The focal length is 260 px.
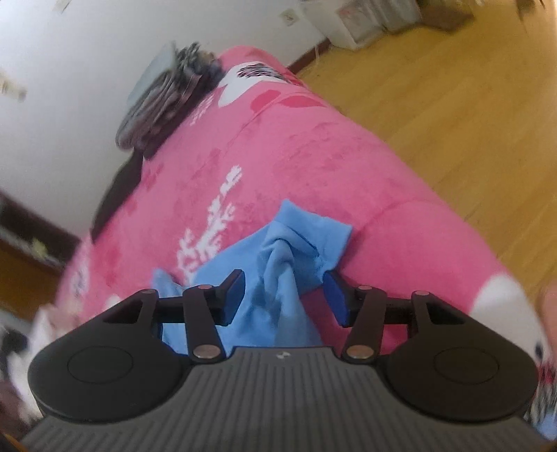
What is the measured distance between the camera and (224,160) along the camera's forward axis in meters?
0.29

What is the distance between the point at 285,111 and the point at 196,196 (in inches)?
5.59

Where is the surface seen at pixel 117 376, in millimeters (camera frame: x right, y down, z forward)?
(-38, 36, 42)

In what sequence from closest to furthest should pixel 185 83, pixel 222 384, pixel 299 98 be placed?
1. pixel 222 384
2. pixel 299 98
3. pixel 185 83

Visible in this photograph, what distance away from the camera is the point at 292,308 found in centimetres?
12.5

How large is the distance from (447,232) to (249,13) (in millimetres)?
1455

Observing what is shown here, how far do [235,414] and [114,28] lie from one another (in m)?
1.52

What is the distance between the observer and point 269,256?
14.2 cm

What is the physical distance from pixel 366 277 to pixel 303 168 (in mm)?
101

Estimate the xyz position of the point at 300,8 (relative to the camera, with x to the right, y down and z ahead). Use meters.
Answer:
(0.096, -1.168, 1.084)

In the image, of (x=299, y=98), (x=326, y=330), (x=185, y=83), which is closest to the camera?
(x=326, y=330)

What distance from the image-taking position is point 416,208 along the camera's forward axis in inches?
5.30

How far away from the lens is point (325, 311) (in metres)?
0.13

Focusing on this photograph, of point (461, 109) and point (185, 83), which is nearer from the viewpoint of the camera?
point (185, 83)

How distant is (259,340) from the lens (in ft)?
0.43

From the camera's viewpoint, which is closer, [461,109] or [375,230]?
[375,230]

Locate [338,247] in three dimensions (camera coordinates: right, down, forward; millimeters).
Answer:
(30, 16, 139)

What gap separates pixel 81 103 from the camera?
98.9 cm

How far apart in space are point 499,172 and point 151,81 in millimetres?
873

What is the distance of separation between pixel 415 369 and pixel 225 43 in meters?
1.48

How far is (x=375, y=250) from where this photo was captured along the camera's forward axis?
0.14m

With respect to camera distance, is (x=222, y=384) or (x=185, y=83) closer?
(x=222, y=384)

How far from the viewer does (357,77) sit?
1.05 metres
